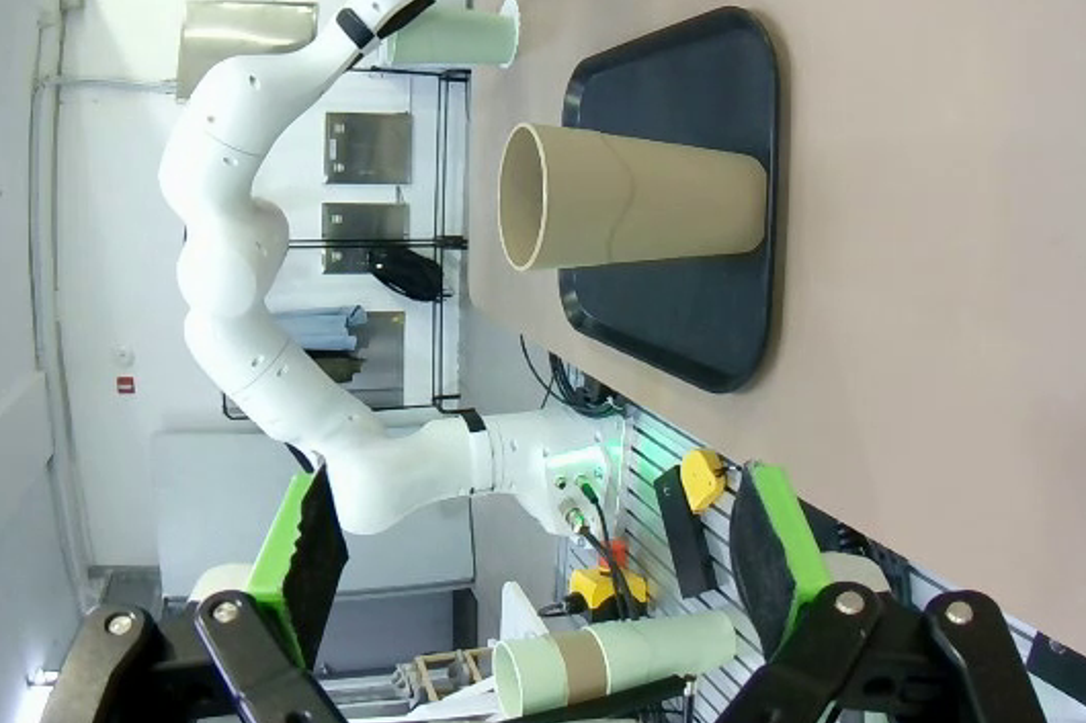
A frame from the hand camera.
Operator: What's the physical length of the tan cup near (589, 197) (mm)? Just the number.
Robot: 167
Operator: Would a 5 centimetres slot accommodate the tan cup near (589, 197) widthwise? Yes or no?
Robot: No.
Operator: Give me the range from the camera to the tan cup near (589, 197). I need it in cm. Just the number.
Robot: 39.8
